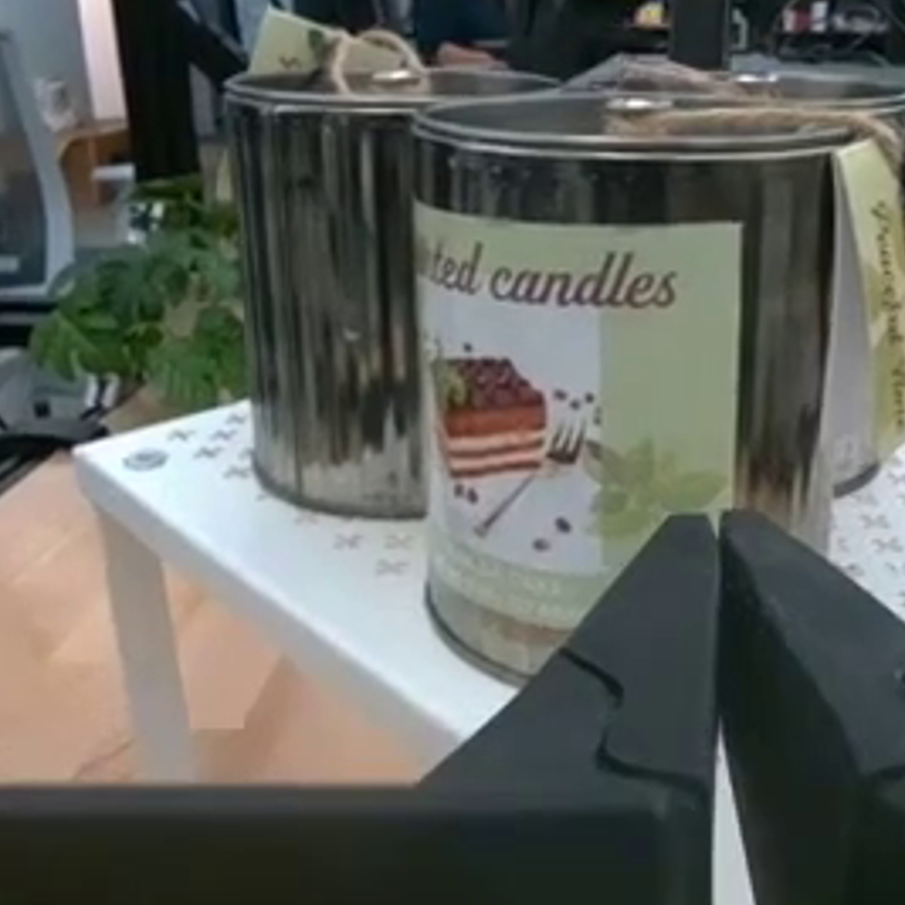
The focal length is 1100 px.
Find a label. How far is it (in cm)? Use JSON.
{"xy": [581, 313], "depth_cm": 15.7}
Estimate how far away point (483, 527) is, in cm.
17.7
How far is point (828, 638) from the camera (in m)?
0.076
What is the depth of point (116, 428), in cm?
62.1
